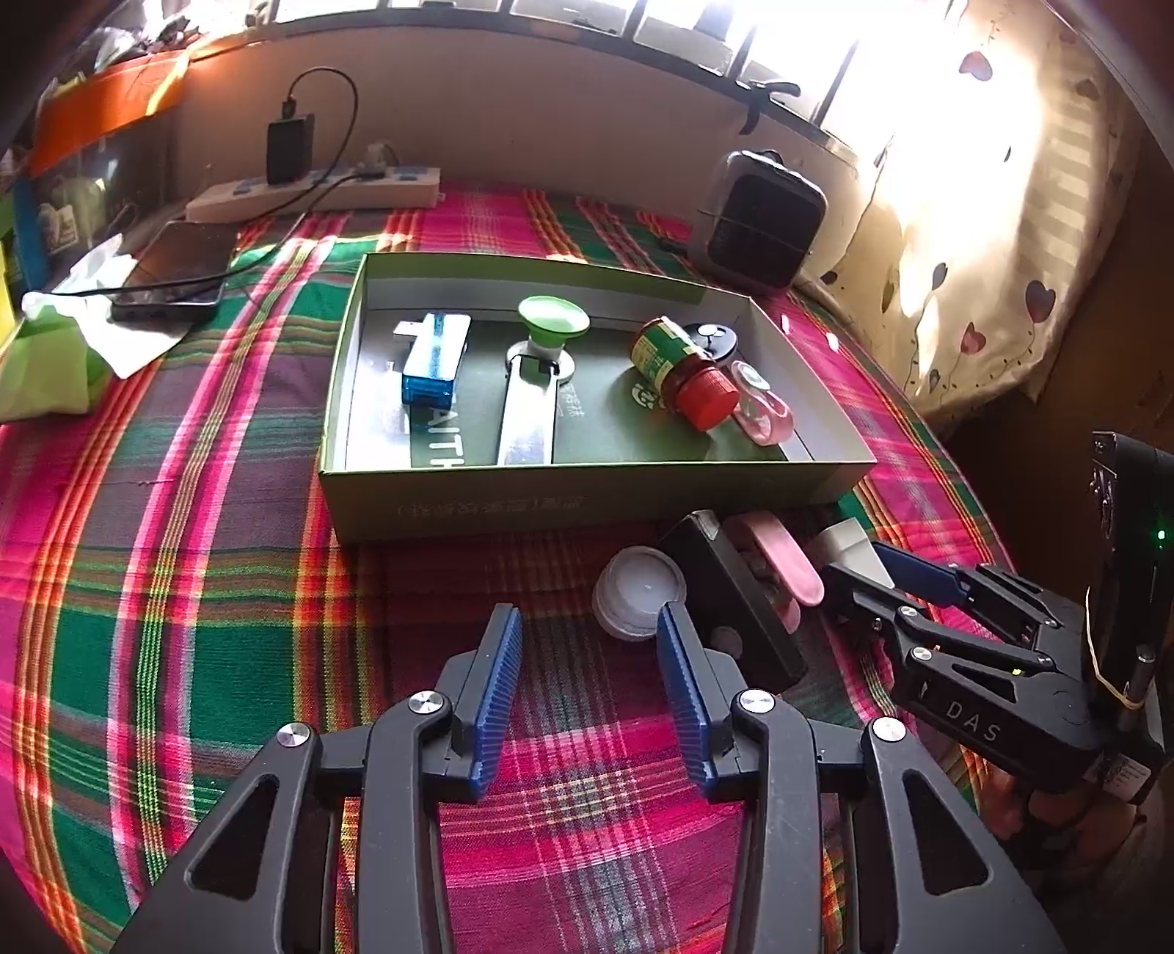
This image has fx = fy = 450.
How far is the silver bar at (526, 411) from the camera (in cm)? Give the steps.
Physical span ~ 2.1 cm
Edges: (503, 409), (555, 415)
Apparent span = sqrt((555 - 503)**2 + (415 - 409)**2) = 52 px
Depth = focal length * physical span / apparent span = 450 * 2.1 / 52 = 18.2 cm
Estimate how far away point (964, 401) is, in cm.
48.3
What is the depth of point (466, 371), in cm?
19.8
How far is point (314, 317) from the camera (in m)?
0.19
